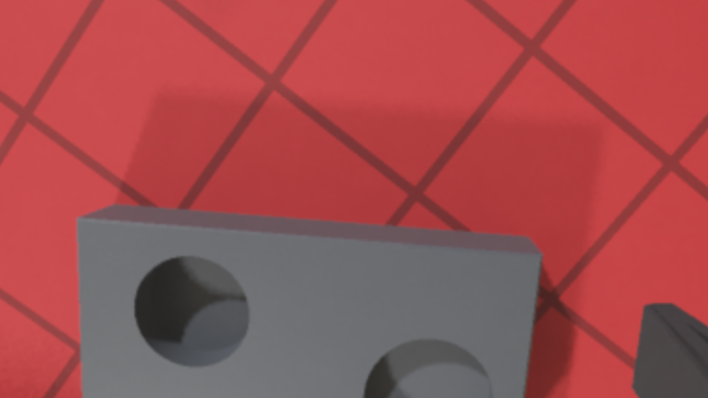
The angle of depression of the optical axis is 80°.
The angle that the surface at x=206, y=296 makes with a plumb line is 90°.
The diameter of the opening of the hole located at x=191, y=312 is 2 cm.
